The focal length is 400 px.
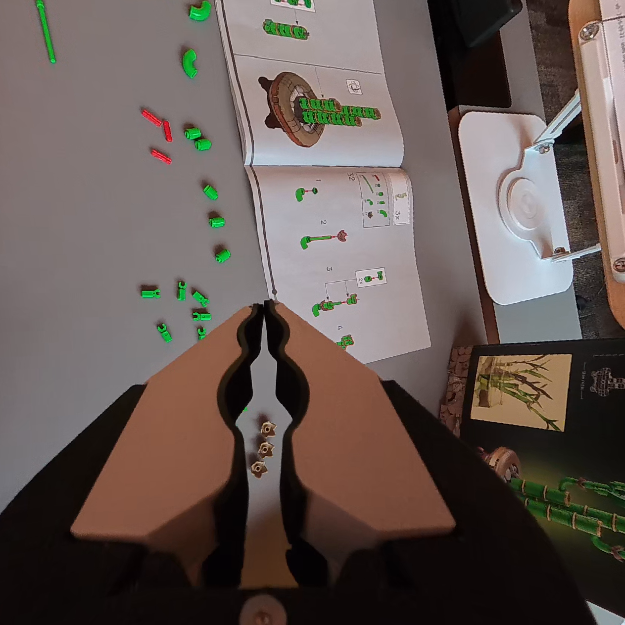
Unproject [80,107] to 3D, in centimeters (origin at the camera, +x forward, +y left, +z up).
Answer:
(29.3, 17.5, 15.1)

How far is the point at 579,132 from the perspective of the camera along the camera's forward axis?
1.882m

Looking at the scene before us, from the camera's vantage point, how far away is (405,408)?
0.090 meters

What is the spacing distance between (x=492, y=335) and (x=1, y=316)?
48.3 cm

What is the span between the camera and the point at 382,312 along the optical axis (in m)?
0.412

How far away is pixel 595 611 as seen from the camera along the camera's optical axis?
52.3cm

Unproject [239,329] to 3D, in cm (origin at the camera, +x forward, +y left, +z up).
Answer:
(11.5, 2.2, -0.6)

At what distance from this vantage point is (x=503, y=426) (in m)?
0.376

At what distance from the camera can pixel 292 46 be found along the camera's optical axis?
0.394m

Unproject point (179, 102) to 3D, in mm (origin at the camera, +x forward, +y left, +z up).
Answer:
(333, 112, 170)

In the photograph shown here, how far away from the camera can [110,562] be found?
0.054m

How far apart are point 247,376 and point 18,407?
0.776 feet

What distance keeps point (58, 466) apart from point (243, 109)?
34.8 cm

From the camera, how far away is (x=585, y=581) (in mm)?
294

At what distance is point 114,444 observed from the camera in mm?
74

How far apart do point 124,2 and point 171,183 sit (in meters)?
0.143
